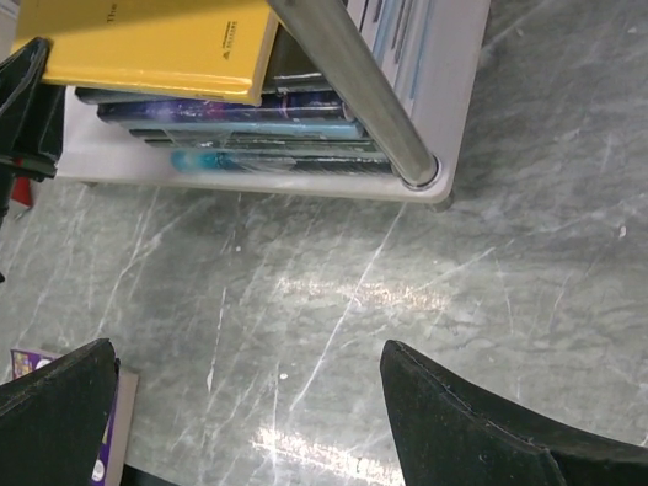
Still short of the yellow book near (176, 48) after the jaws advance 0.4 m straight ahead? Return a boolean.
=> false
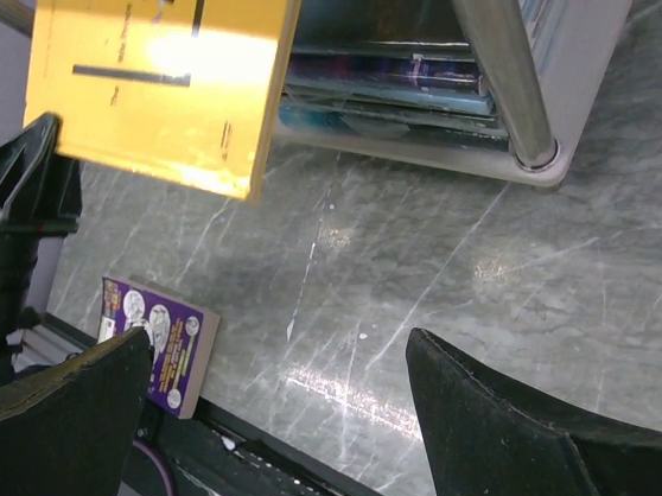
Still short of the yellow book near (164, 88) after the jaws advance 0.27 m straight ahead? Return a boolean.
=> false
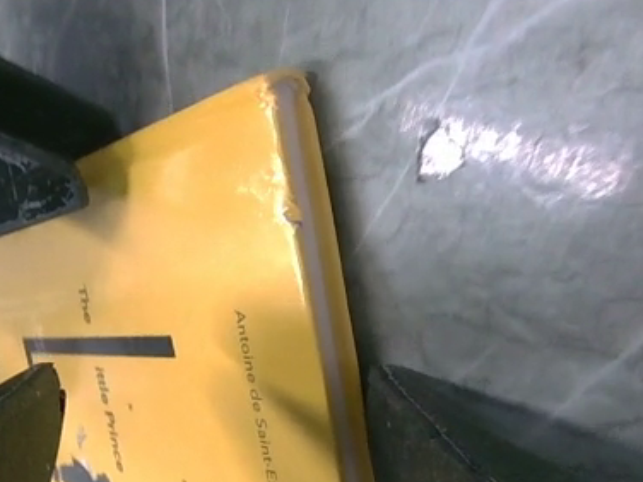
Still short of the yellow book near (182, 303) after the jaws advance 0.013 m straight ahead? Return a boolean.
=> true
